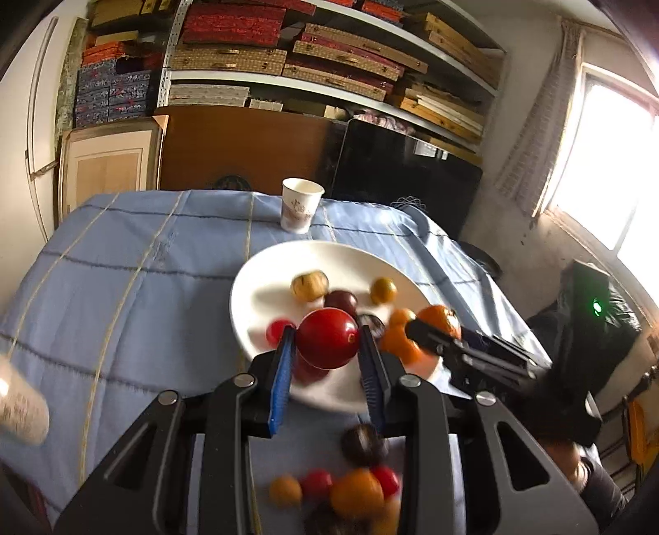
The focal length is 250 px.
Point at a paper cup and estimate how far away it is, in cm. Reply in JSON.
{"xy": [300, 196], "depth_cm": 40.6}
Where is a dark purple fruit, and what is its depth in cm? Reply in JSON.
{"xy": [342, 299], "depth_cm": 28.5}
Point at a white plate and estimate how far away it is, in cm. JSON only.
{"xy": [262, 298], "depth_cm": 29.6}
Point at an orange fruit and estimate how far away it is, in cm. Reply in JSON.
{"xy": [440, 316], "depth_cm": 18.8}
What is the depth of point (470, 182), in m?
1.36
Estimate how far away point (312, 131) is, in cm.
110.1
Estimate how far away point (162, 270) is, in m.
0.30
